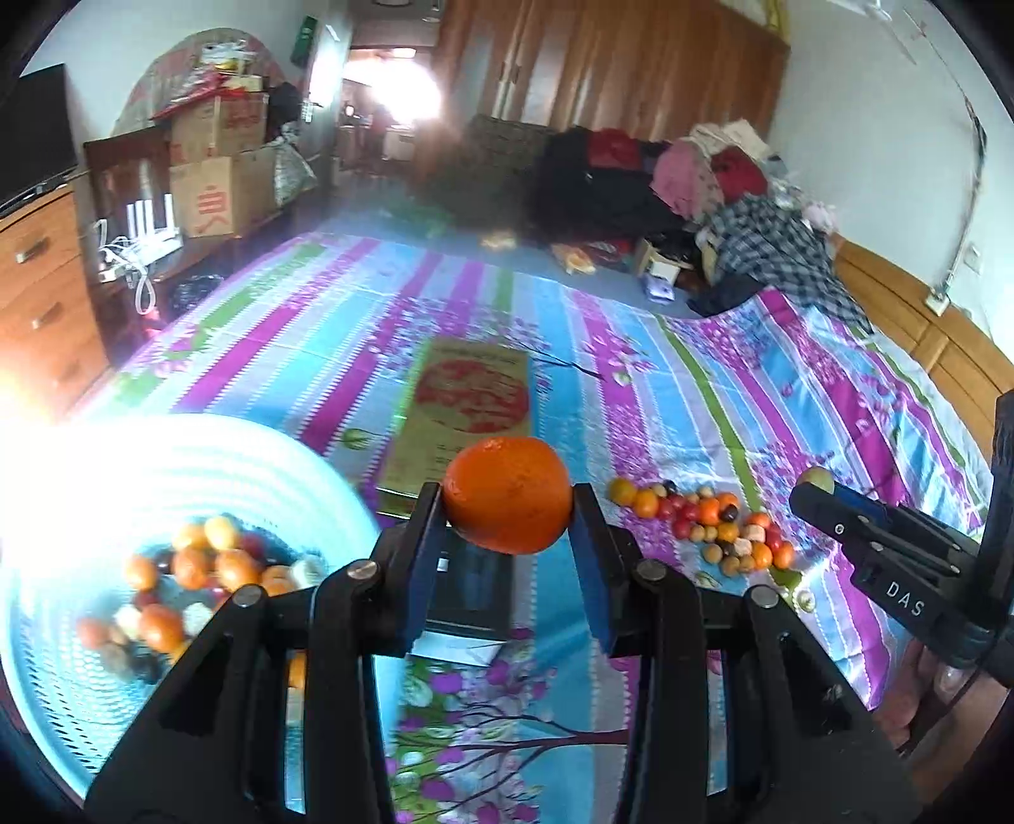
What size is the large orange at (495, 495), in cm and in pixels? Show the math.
Real size ≈ 3.7 cm
Opposite edges: (443, 495), (571, 495)
Apparent size = 571 − 443 = 128 px
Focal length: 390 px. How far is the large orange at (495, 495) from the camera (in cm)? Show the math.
Distance from the camera = focal length × real size ÷ apparent size = 390 × 3.7 ÷ 128 = 11.3 cm
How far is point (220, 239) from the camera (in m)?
1.091
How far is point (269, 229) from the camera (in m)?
1.419
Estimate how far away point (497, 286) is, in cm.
90.3
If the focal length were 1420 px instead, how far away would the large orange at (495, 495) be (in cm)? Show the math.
Distance from the camera = focal length × real size ÷ apparent size = 1420 × 3.7 ÷ 128 = 41.0 cm
